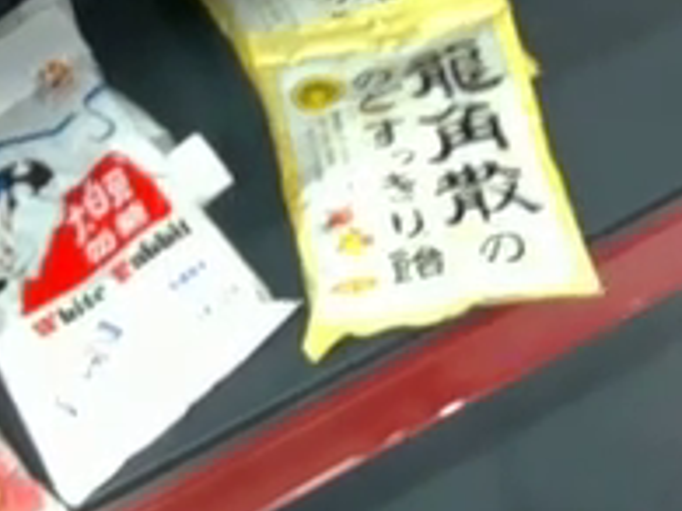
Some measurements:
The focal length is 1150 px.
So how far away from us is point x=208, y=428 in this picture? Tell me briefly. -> The camera sees point x=208, y=428 at a depth of 51.5 cm.
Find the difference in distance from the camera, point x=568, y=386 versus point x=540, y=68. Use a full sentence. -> The difference in camera distance, point x=568, y=386 minus point x=540, y=68, is 32.2 cm.
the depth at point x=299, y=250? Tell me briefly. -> The camera's distance to point x=299, y=250 comes out to 54.3 cm.
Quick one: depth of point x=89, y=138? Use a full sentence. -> The estimated depth of point x=89, y=138 from the camera is 55.0 cm.
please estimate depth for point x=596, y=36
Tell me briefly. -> Point x=596, y=36 lies at roughly 61.8 cm from the camera.
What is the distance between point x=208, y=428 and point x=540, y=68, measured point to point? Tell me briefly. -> Straight-line distance, point x=208, y=428 to point x=540, y=68: 25.4 cm.
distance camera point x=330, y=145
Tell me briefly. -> The z-distance from the camera to point x=330, y=145 is 56.5 cm.
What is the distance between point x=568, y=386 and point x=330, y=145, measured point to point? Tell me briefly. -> The estimated distance from point x=330, y=145 to point x=568, y=386 is 43.8 cm.
